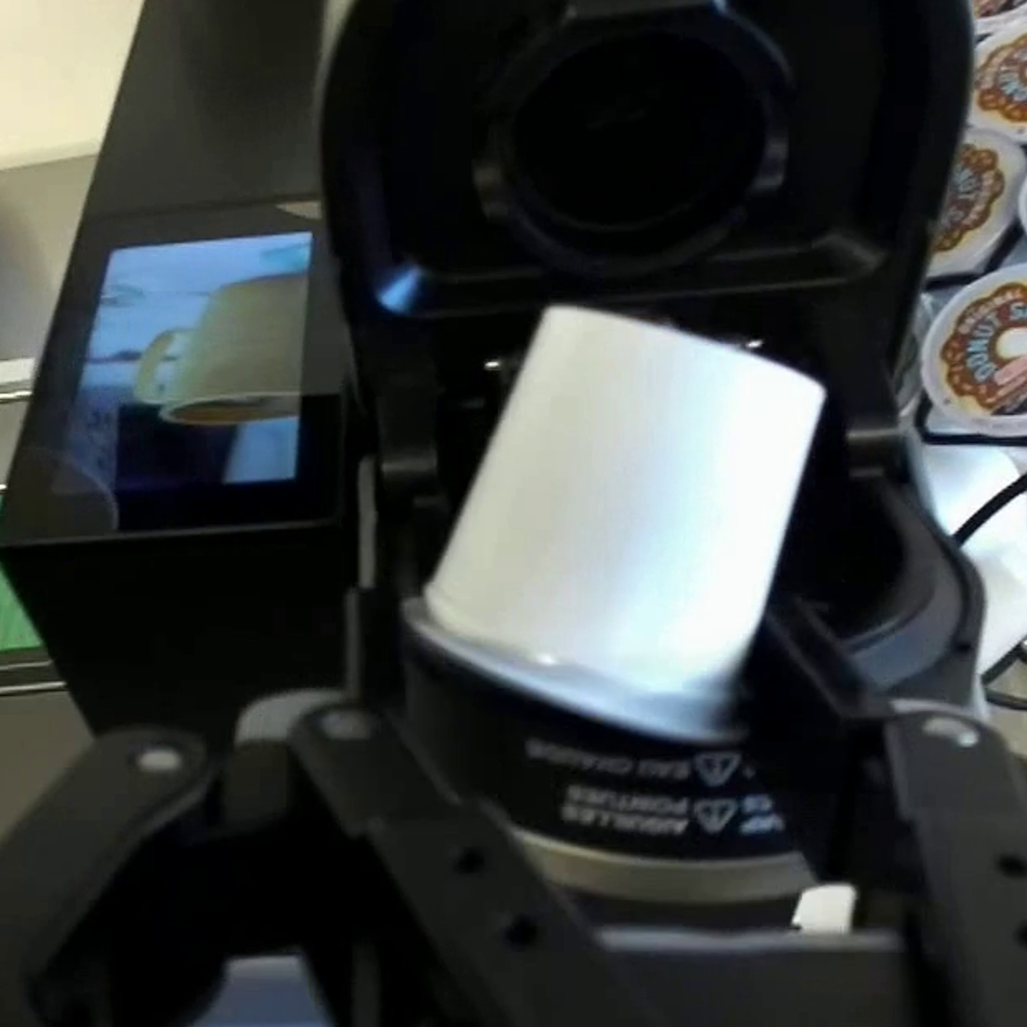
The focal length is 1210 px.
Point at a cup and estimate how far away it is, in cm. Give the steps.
Location: (599, 586)
Endpoints: (562, 705), (672, 329)
Span in the image = √((672 − 562)² + (705 − 329)²) = 392 px
Actual span ≈ 4.8 cm
Distance = focal length × actual span / span in the image = 1210 × 4.8 / 392 = 14.8 cm
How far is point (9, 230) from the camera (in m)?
0.53
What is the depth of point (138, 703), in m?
0.31
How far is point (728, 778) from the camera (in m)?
0.15
